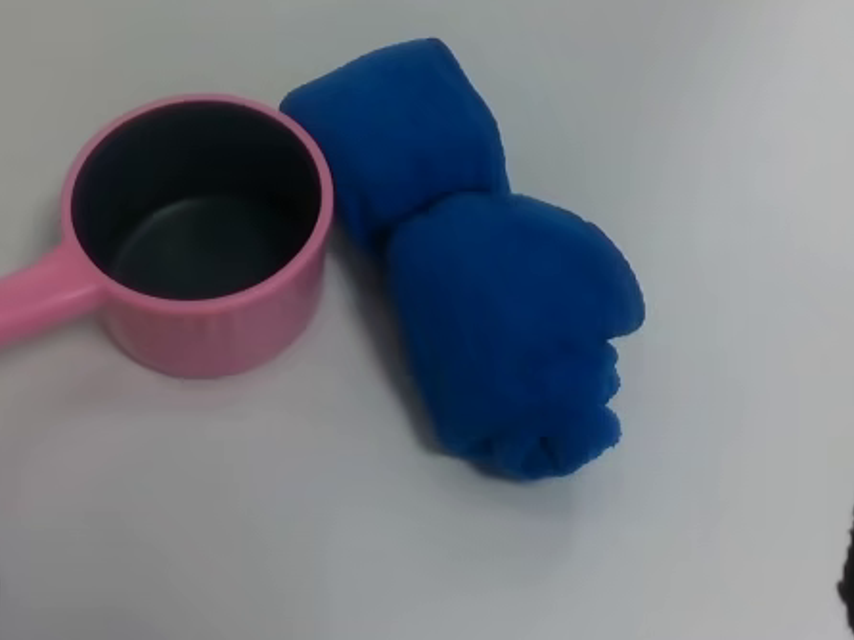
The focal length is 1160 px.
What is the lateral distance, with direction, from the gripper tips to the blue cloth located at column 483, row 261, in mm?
right by 29 mm
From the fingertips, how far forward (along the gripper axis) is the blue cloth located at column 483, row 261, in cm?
~22.6 cm
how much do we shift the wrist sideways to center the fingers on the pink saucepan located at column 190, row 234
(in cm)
left by 7.0 cm
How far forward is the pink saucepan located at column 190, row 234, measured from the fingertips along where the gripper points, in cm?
~29.0 cm
